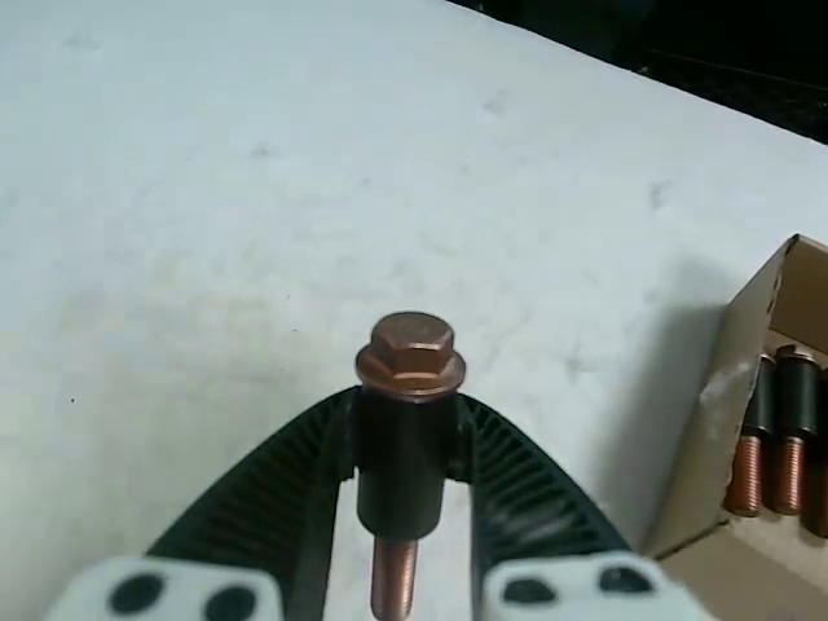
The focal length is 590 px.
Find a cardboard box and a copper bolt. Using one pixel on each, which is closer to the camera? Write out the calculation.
Cardboard box: pixel (760, 568), depth ≈ 17.0 cm
Copper bolt: pixel (743, 501), depth ≈ 21.7 cm
Comparison: 17.0 < 21.7
Closer to the camera: cardboard box
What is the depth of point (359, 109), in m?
0.34
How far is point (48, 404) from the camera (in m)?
0.21
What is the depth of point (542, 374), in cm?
24.8
